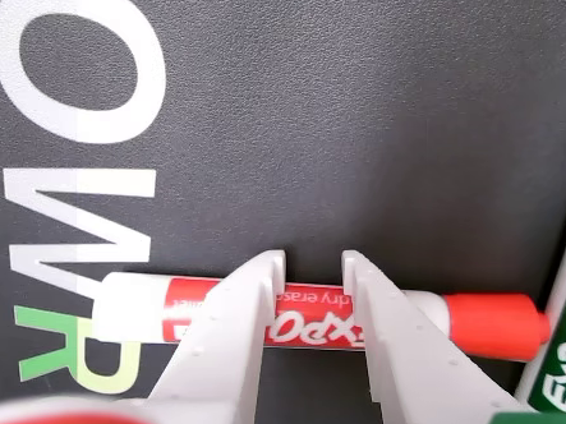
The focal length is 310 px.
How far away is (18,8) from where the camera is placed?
7.4 cm

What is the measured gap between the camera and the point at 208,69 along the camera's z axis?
0.079m

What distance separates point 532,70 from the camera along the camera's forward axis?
7.6 centimetres

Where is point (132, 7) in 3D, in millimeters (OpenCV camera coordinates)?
(-36, -49, 73)

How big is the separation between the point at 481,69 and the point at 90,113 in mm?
105

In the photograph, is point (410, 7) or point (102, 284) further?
point (102, 284)

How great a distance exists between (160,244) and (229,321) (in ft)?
0.132

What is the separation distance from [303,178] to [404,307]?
44 millimetres

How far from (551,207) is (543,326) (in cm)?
4.2

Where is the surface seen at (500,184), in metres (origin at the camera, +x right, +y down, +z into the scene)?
(0.066, -0.008, 0.091)

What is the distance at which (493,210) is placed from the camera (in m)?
0.094

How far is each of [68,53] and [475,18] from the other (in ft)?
0.335

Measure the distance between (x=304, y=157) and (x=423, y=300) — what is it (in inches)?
2.41

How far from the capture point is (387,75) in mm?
78

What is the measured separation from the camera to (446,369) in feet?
0.210

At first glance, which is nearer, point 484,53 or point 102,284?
point 484,53

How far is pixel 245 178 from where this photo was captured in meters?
0.093

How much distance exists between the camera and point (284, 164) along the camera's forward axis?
0.090 m

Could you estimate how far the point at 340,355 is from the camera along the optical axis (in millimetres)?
127

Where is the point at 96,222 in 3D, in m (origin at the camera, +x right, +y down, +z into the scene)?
(-0.057, 0.003, 0.102)
